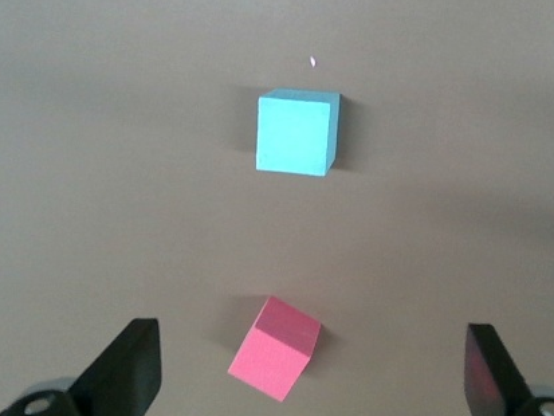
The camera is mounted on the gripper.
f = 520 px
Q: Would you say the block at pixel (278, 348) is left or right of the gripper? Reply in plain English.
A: Compared with the jaws, the block at pixel (278, 348) is off to the left.
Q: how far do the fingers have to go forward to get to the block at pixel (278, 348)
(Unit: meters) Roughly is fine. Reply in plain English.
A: The along-axis distance from the fingertips to the block at pixel (278, 348) works out to 0.31 m.
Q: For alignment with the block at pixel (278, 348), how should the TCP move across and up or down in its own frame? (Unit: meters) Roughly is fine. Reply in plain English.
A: Aligning the claw with the block at pixel (278, 348) in the gripper frame takes 0.05 m to the left and 0.15 m down.
